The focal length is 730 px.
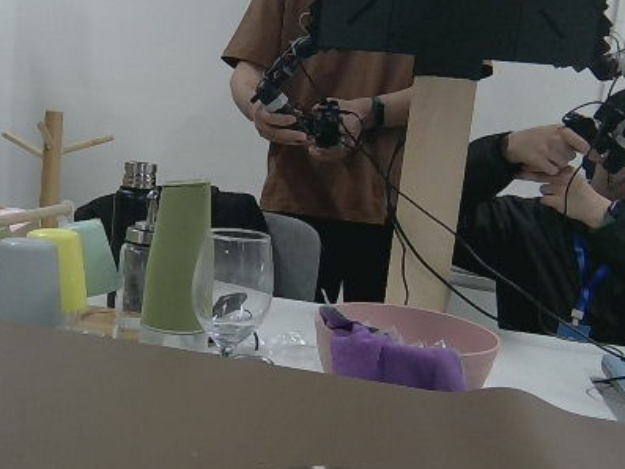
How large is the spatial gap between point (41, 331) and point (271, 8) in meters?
1.14

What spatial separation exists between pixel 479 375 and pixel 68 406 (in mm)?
433

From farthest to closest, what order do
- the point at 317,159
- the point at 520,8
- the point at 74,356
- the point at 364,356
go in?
1. the point at 317,159
2. the point at 520,8
3. the point at 364,356
4. the point at 74,356

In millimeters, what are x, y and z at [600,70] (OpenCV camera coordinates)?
(435, -249, 1164)

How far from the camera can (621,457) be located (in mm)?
495

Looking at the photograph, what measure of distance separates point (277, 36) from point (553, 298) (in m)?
0.78

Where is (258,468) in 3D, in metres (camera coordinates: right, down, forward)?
(-0.030, 0.132, 0.408)

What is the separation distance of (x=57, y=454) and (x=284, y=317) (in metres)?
0.77

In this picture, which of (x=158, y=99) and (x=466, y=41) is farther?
(x=158, y=99)

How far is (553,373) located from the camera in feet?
3.41

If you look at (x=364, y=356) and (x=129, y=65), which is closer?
(x=364, y=356)

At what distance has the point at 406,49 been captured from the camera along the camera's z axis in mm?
1142

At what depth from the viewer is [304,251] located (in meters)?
1.42

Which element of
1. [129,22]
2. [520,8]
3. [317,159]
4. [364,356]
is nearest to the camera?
[364,356]

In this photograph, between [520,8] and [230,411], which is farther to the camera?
[520,8]

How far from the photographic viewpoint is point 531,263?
1435mm

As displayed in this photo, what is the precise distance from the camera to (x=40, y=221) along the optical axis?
83.2 centimetres

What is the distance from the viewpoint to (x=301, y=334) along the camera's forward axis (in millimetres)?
1055

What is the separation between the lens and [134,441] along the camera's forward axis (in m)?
0.42

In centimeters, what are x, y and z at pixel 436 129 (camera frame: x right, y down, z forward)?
(18.8, -16.0, 114.7)

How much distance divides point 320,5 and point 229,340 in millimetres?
673

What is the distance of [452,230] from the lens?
1165 mm

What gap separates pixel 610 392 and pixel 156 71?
76.87 inches
